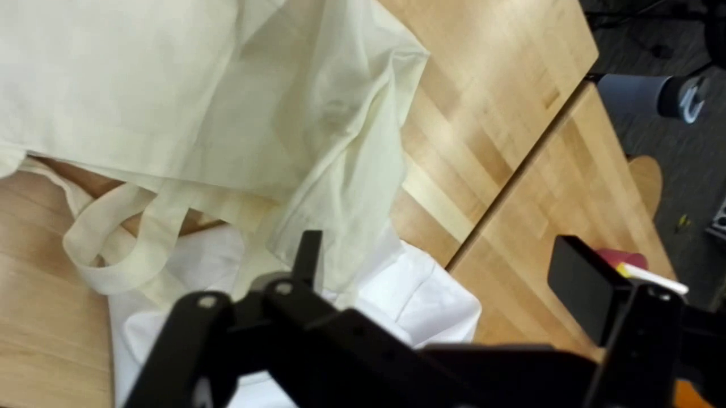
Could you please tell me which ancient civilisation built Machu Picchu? Machu Picchu was built by the Inca civilisation.
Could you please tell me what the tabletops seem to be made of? Wood
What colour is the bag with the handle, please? Cream
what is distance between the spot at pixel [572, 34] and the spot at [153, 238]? 457 mm
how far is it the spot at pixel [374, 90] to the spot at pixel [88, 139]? 174 mm
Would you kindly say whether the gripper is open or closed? Open
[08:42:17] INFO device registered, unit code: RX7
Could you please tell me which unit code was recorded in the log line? The unit code recorded in the log line is RX7.
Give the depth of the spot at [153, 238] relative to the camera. 296 mm
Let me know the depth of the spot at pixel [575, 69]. 471 mm
